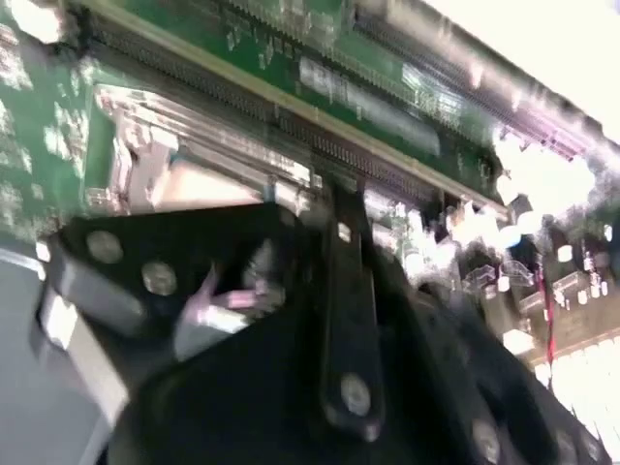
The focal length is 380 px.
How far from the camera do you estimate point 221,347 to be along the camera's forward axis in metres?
0.068

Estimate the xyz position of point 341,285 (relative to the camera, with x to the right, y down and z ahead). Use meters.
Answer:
(0.008, 0.013, 0.089)

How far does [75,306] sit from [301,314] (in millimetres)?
44

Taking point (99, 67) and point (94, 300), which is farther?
point (99, 67)

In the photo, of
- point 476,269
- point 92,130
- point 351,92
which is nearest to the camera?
point 351,92

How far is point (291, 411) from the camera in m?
0.063

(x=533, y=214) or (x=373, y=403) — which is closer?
(x=373, y=403)

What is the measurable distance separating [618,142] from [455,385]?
0.049 metres

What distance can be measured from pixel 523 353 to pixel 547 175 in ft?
0.300

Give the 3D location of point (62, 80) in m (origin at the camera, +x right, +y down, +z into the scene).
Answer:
(-0.085, -0.051, 0.131)

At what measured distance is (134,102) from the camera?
0.433 ft

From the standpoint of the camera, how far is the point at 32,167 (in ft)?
0.532

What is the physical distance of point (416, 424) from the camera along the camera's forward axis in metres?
0.071

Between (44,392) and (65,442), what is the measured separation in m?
0.044

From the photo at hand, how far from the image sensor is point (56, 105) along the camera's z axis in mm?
138

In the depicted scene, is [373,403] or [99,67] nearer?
[373,403]

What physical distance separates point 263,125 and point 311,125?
17 millimetres

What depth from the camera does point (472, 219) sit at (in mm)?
138

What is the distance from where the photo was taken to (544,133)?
0.117 metres

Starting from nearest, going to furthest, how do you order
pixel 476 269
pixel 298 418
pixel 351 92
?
1. pixel 298 418
2. pixel 351 92
3. pixel 476 269

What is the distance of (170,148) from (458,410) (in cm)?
12.3

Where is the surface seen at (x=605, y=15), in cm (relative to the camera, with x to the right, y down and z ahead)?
(3.3, -2.4, 4.3)

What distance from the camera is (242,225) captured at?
0.100m
